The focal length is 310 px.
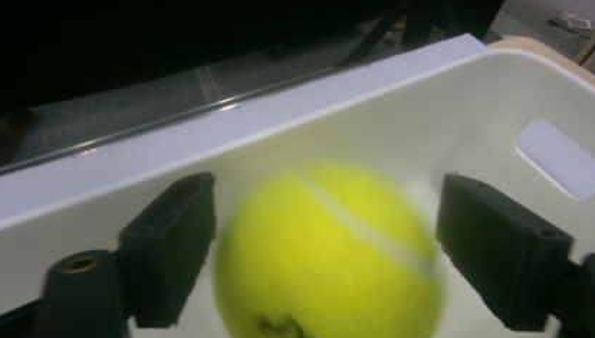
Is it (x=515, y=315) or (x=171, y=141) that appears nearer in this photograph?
(x=515, y=315)

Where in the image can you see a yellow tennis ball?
(331, 256)

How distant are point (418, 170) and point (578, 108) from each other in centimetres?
7.6

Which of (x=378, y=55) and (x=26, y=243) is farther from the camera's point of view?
(x=378, y=55)

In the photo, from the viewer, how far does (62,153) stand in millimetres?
1053

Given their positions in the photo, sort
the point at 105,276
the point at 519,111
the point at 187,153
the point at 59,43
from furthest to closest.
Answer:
1. the point at 59,43
2. the point at 187,153
3. the point at 519,111
4. the point at 105,276

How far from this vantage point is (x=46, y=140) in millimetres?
1100

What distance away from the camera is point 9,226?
3.64 inches

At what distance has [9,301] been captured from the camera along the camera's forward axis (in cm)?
11.0

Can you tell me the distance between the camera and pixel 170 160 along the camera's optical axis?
223 millimetres

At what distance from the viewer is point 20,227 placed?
3.70 inches

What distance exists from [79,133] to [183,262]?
1.303m

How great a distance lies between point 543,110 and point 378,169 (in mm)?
79

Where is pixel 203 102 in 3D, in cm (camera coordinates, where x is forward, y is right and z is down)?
(120.6, -36.3, -25.5)

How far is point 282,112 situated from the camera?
25.1cm

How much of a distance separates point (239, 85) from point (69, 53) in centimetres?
55.9

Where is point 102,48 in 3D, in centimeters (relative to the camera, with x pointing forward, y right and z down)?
(97.6, -61.3, -38.0)

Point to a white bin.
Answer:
[437,120]

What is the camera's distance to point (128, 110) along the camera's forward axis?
1186mm
